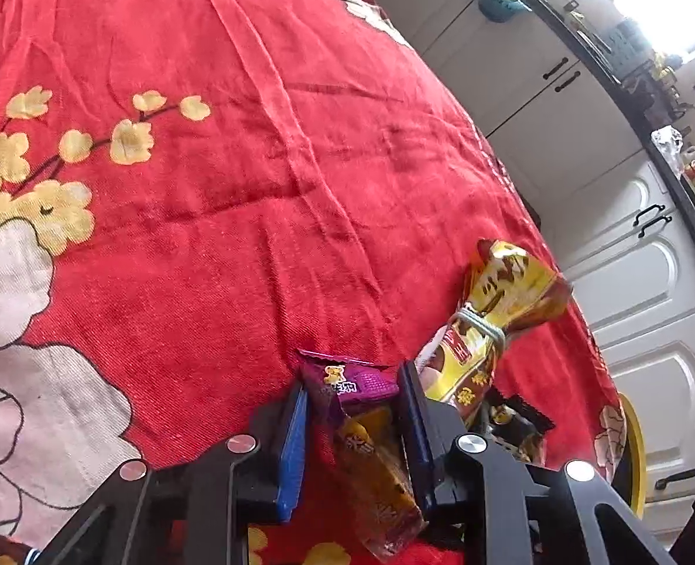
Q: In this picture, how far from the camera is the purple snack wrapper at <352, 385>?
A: Around 4.2 in.
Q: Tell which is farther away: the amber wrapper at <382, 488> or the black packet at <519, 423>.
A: The more distant is the black packet.
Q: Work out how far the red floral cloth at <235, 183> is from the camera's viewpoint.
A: 5.2 in from the camera.
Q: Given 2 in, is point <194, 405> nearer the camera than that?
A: no
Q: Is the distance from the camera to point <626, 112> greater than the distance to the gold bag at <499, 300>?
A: yes
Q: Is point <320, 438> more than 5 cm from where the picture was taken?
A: yes
